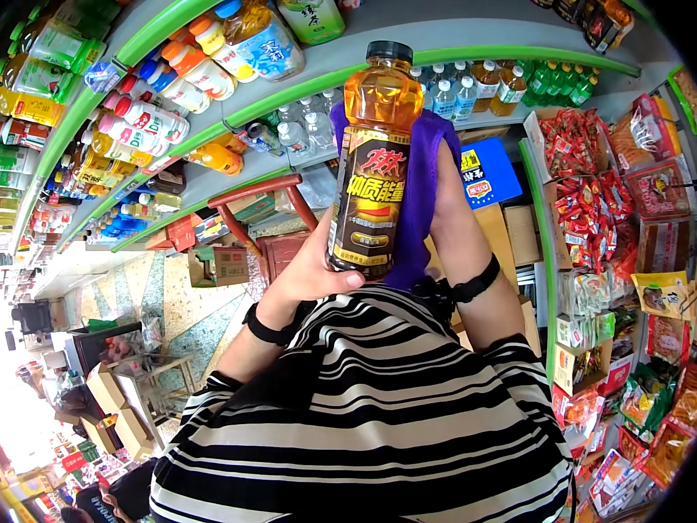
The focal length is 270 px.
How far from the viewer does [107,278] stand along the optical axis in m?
1.665

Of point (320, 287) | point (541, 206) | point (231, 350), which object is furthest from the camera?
point (541, 206)

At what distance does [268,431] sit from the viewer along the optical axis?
190 millimetres

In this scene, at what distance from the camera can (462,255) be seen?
0.286 metres

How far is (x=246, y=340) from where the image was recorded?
0.321 meters

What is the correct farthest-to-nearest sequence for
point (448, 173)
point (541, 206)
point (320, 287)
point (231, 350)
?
point (541, 206), point (231, 350), point (320, 287), point (448, 173)

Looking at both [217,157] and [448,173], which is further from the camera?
[217,157]

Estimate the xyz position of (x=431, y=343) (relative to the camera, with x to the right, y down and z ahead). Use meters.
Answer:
(0.102, 0.100, 0.306)

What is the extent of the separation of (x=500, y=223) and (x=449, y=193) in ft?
2.722

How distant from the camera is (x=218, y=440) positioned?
18.3 cm

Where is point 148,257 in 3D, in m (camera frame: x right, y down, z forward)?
(-1.446, -0.028, 1.552)

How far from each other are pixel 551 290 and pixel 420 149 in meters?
0.821

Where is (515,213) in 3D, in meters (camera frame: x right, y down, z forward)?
(0.638, -0.179, 0.865)

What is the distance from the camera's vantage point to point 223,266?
1.207 metres

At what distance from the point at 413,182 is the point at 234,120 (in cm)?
45.6

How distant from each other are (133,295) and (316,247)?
6.981 feet

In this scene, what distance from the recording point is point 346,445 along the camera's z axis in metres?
0.172

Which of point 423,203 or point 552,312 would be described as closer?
point 423,203

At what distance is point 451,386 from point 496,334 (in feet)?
0.359

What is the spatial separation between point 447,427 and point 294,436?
126 millimetres

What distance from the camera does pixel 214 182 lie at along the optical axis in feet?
2.825

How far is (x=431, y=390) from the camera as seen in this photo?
22.1 cm

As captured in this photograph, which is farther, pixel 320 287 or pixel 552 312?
pixel 552 312
